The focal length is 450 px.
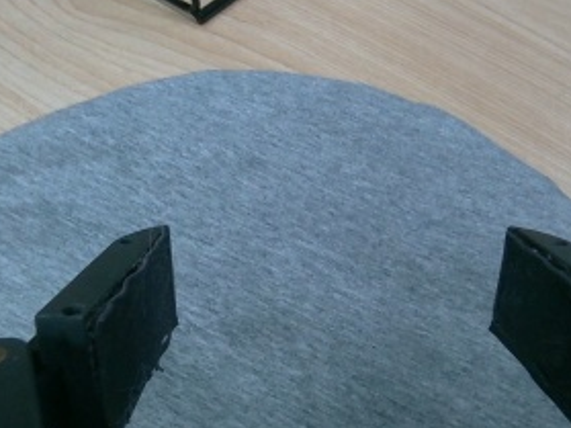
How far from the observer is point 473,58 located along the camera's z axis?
0.193 meters

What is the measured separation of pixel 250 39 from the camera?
18.9 centimetres

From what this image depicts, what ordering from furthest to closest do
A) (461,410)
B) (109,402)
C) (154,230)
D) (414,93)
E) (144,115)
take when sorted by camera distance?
1. (414,93)
2. (144,115)
3. (461,410)
4. (154,230)
5. (109,402)

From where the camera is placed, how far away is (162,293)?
0.297 ft

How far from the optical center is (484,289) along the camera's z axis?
0.132m

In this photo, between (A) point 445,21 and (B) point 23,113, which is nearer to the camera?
(B) point 23,113

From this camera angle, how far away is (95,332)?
65mm

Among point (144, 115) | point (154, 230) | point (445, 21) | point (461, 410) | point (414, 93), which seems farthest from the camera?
point (445, 21)

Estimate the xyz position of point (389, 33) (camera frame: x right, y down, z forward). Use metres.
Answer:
(0.046, -0.080, 0.197)

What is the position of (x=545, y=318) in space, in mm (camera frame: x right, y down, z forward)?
(46, 18, 77)

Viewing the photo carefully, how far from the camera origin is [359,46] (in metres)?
0.191

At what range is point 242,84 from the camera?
16.8cm

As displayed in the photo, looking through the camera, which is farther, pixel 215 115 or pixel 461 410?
pixel 215 115

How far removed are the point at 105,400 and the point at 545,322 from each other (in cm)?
7.4

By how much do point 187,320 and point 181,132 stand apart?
65 millimetres

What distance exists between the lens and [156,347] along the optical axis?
0.284 ft

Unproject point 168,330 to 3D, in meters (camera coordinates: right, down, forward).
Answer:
(-0.025, 0.026, 0.097)

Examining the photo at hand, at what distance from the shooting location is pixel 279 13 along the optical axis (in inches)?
7.85

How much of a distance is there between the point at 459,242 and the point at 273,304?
0.204ft

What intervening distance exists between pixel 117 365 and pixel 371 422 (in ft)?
0.235

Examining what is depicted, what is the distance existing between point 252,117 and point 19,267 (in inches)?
3.44

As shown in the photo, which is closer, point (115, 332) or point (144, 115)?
point (115, 332)

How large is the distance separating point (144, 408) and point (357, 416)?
5.5 centimetres
